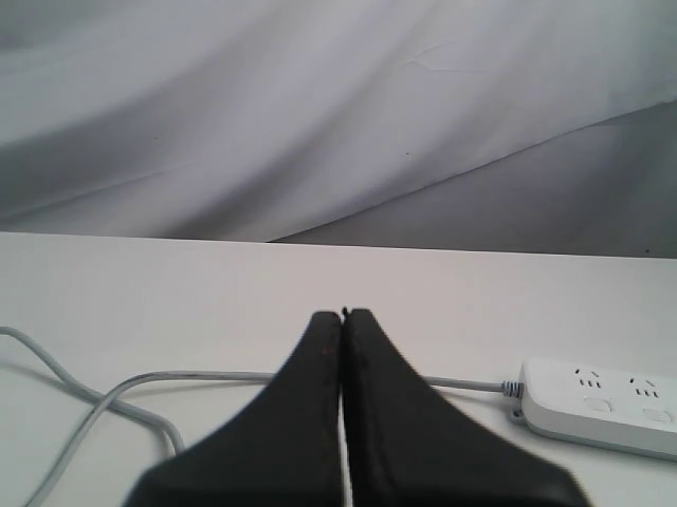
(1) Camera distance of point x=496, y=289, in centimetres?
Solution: I'd say 61.9 centimetres.
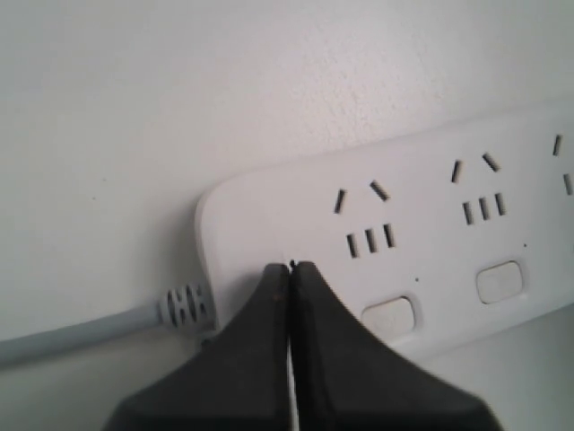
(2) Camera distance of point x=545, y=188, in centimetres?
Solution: I'd say 15.3 centimetres.
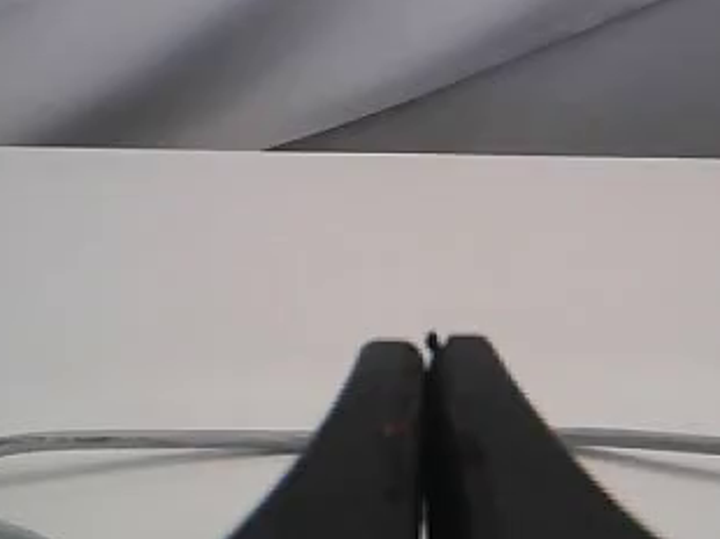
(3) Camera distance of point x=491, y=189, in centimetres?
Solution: I'd say 66.3 centimetres.
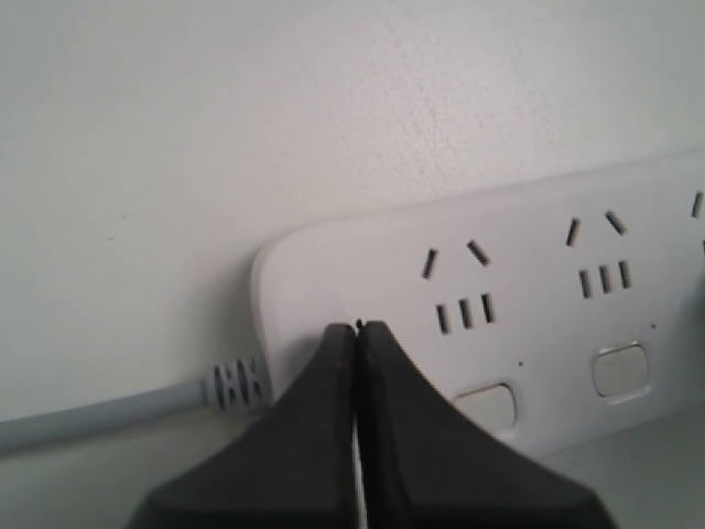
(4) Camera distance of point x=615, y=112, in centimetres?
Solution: I'd say 18.1 centimetres.
